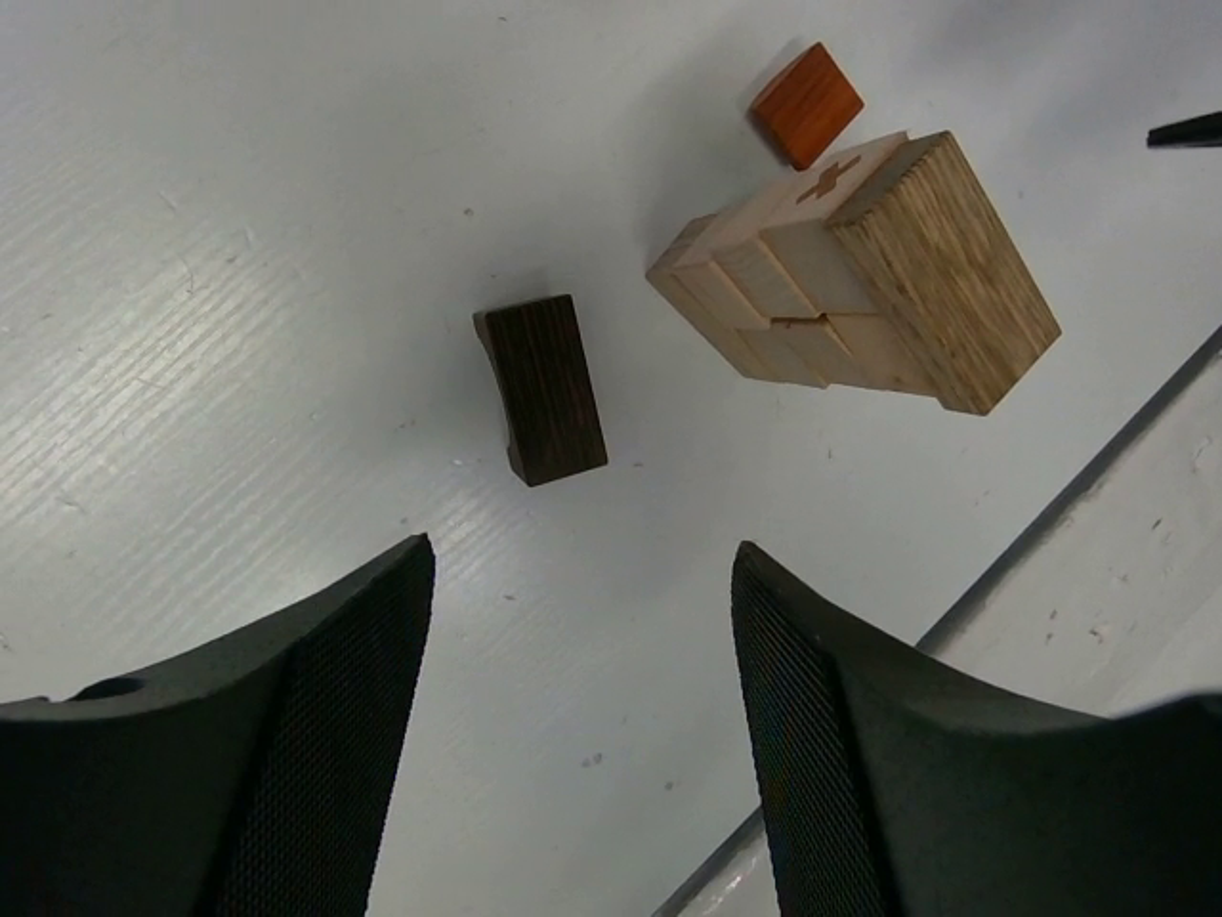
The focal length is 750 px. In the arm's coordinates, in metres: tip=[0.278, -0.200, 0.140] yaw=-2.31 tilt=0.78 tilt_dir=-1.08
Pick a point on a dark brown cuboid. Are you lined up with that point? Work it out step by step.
Dark brown cuboid: pixel (531, 339)
Going straight down, the gripper lands at: (483, 455)
Offset right in the picture ≈ 0.013 m
Offset up in the picture ≈ 0.043 m
Picture right, in the arm's axes = (cos(yaw), sin(yaw)) = (cos(-2.31), sin(-2.31)) = (-0.674, -0.739)
Picture up, in the arm's axes = (-sin(yaw), cos(yaw)) = (0.739, -0.674)
Move = offset right × picture right + offset up × picture up = 0.013 × (-0.674, -0.739) + 0.043 × (0.739, -0.674) = (0.023, -0.039) m
Goal = tip + move = (0.278, -0.200) + (0.023, -0.039) = (0.301, -0.239) m
Length of the move = √(0.023² + (-0.039)²) = 0.045 m
Lined up (within 0.02 m)? 0.045 ≥ 0.02, so no
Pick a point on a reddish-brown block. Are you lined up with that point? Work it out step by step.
Reddish-brown block: pixel (804, 109)
Going straight down, the gripper lands at: (483, 455)
Offset right in the picture ≈ 0.116 m
Offset up in the picture ≈ 0.126 m
Picture right, in the arm's axes = (cos(yaw), sin(yaw)) = (cos(-2.31), sin(-2.31)) = (-0.674, -0.739)
Picture up, in the arm's axes = (-sin(yaw), cos(yaw)) = (0.739, -0.674)
Move = offset right × picture right + offset up × picture up = 0.116 × (-0.674, -0.739) + 0.126 × (0.739, -0.674) = (0.015, -0.171) m
Goal = tip + move = (0.278, -0.200) + (0.015, -0.171) = (0.293, -0.371) m
Length of the move = √(0.015² + (-0.171)²) = 0.172 m
Lined up (within 0.02 m)? 0.172 ≥ 0.02, so no
